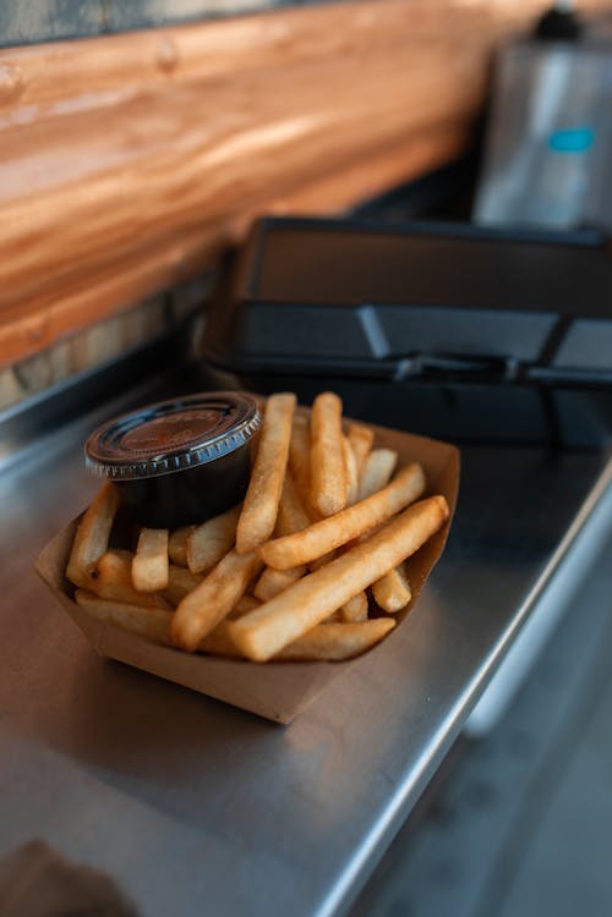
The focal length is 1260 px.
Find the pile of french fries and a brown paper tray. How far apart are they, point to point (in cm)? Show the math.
Pile of french fries: pixel (272, 550), depth ≈ 42.7 cm
Brown paper tray: pixel (252, 676), depth ≈ 42.2 cm
Gap across the image ≈ 4.2 cm
Depth gap = 42.7 − 42.2 = 0.5 cm
Distance = √(gap across the image² + depth gap²) = √(4.2² + 0.5²) = 4.2 cm
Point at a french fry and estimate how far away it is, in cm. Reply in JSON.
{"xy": [337, 581], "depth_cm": 42.7}
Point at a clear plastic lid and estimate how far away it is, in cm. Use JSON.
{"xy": [173, 435], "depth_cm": 47.7}
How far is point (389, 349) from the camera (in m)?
0.586
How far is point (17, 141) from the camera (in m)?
0.548
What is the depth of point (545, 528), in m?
0.580
